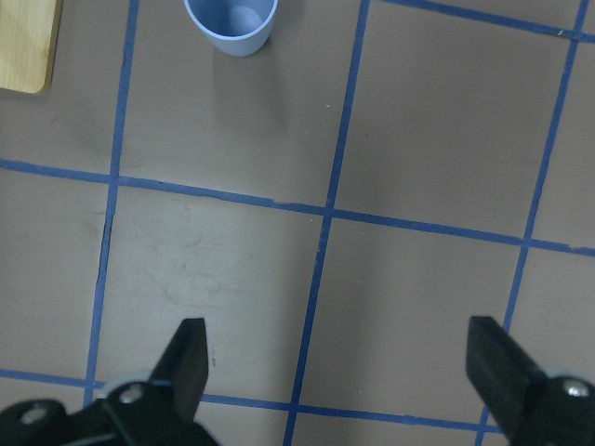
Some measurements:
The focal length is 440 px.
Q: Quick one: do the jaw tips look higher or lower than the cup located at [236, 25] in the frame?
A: lower
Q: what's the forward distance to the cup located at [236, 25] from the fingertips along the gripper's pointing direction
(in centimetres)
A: 34.4 centimetres
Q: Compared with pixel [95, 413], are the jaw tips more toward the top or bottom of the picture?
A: top
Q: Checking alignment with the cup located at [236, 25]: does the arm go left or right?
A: left
